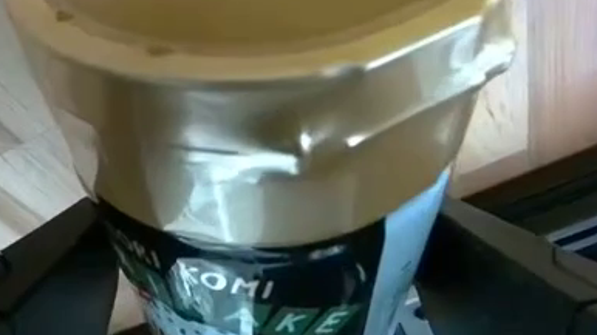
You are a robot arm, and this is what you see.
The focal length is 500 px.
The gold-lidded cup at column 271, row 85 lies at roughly 5 cm from the camera.
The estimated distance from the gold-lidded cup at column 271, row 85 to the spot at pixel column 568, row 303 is 5 cm.
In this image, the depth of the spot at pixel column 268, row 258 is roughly 6 cm.
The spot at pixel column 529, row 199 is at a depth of 17 cm.
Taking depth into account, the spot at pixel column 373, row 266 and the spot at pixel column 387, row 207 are 1 cm apart.
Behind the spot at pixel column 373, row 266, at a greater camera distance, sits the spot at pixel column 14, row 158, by 4 cm.
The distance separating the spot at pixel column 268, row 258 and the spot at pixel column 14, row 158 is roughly 8 cm.
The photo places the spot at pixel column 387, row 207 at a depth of 7 cm.
